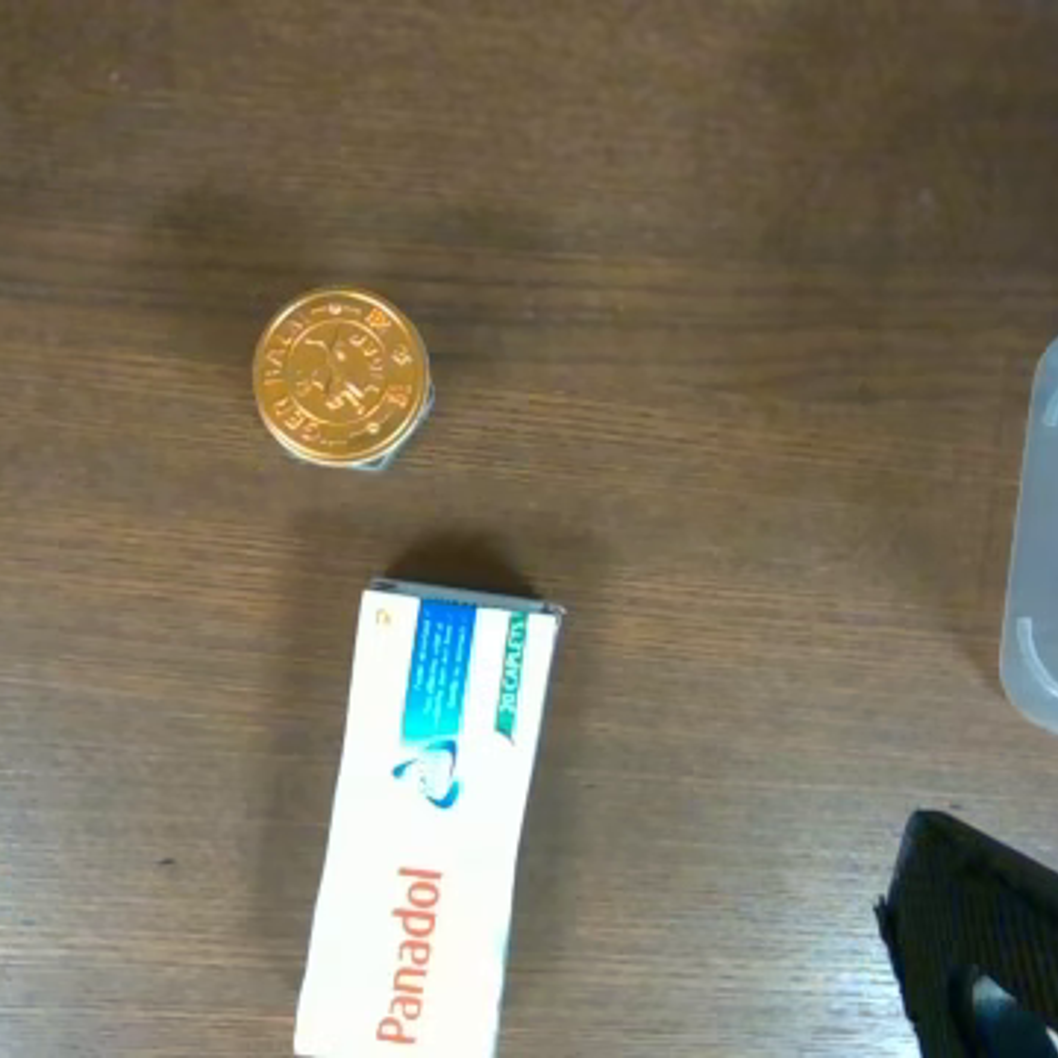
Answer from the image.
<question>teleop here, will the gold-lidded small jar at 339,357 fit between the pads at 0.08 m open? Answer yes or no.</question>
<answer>Yes.</answer>
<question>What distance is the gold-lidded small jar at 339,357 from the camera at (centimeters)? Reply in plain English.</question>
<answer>The gold-lidded small jar at 339,357 has a depth from the camera of 21.3 cm.</answer>
